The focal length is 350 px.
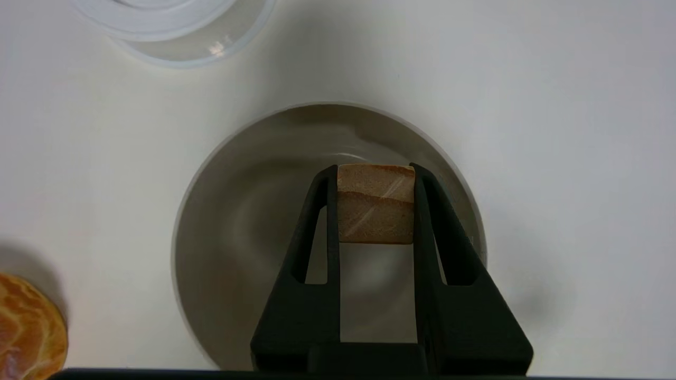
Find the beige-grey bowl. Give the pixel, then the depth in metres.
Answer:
(226, 211), 0.160 metres

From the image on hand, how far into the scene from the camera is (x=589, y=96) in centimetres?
20.1

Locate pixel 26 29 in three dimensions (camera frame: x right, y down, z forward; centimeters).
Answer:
(-18.0, -9.5, 19.6)

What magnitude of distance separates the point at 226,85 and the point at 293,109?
7.3cm

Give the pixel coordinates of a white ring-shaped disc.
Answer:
(175, 21)

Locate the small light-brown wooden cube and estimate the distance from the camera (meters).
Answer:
(375, 203), 0.123 meters

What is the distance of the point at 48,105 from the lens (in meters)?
0.19

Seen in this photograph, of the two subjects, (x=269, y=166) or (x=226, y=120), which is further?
(x=226, y=120)

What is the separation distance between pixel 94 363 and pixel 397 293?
162mm

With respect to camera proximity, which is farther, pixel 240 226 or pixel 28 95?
pixel 28 95

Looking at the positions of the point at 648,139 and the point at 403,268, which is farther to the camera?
the point at 648,139

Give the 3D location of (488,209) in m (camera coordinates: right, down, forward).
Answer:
(0.083, 0.009, 0.192)

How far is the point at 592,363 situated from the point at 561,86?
15.6 centimetres

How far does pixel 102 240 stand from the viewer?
0.18m

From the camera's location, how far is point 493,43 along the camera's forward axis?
0.667ft

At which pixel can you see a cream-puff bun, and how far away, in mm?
(29, 330), 153 mm

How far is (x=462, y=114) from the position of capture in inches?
7.78

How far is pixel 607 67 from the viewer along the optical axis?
0.20 m

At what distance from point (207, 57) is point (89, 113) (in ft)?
0.24

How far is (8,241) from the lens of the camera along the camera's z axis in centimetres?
18.1

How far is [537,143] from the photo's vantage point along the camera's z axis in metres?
0.20
